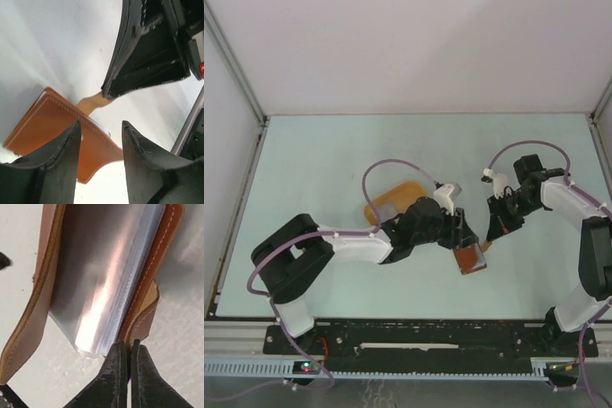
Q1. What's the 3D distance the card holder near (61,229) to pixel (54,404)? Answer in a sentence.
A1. Taking depth into account, the card holder near (61,229) and pixel (54,404) are 17.5 cm apart.

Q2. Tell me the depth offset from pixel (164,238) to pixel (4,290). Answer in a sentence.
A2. Relative to the camera, pixel (4,290) is deeper than pixel (164,238) by 10.6 cm.

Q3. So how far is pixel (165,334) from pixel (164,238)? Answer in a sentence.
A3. The vector from pixel (165,334) to pixel (164,238) has a length of 6.2 cm.

